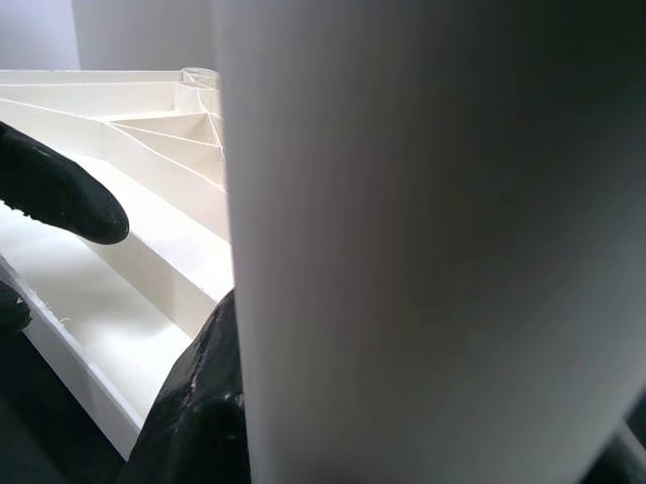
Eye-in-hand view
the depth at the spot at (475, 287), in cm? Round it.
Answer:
Looks like 5 centimeters.
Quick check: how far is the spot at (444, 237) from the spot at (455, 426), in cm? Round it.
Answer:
Straight line: 3 centimeters.
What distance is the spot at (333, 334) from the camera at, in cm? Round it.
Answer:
It's roughly 6 centimeters from the lens.
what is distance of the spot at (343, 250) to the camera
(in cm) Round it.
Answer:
It's about 6 centimeters away.
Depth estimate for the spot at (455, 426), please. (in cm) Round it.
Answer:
Maybe 6 centimeters.
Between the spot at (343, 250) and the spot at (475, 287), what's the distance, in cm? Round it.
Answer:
About 2 centimeters.
